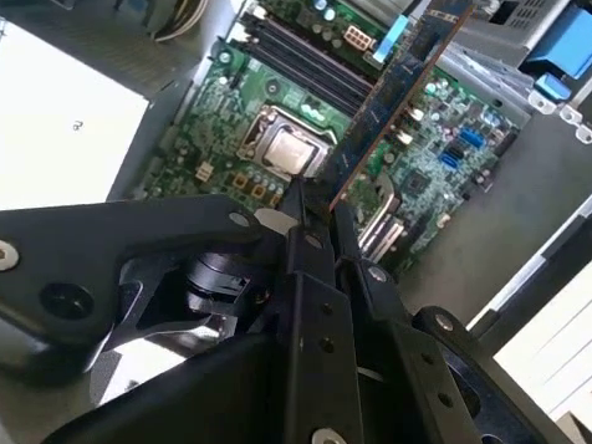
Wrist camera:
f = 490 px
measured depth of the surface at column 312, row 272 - 10.9 cm
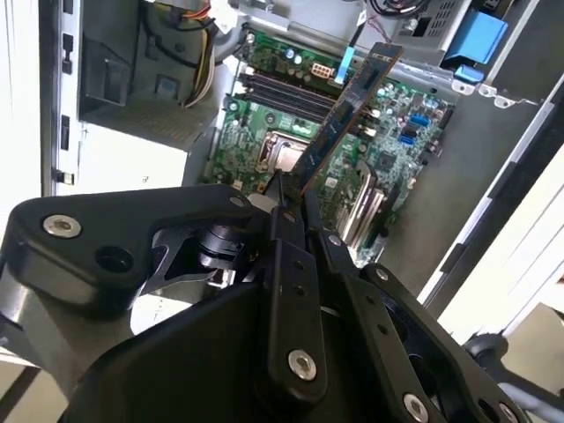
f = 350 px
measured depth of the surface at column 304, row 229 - 12.2 cm
